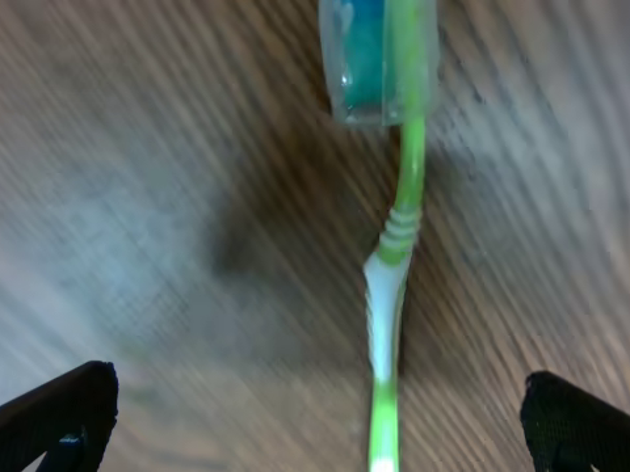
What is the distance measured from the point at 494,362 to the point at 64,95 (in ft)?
0.46

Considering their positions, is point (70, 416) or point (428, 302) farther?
point (428, 302)

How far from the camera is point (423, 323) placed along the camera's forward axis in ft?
0.41

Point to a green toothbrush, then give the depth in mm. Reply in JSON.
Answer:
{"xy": [399, 224], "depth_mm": 105}

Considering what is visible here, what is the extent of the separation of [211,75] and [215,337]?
0.247 ft

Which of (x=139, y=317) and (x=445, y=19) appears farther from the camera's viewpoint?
(x=139, y=317)

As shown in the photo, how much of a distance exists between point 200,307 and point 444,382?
7.8 cm

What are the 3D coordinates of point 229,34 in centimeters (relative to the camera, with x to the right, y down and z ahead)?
(-2.0, -4.7, 10.0)

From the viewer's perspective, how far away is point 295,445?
14.4 cm

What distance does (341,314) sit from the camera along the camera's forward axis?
0.410 feet

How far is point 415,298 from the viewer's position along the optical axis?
122 millimetres

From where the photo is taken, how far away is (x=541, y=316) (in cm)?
12.2

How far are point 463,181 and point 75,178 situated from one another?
4.04 inches

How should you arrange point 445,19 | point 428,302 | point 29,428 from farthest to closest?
point 428,302 → point 445,19 → point 29,428

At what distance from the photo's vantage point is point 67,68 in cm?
10.4

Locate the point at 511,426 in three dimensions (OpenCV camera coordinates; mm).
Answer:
(64, 62, 137)

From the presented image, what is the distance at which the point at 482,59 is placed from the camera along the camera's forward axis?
0.323 feet

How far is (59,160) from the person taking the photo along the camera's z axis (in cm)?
11.3
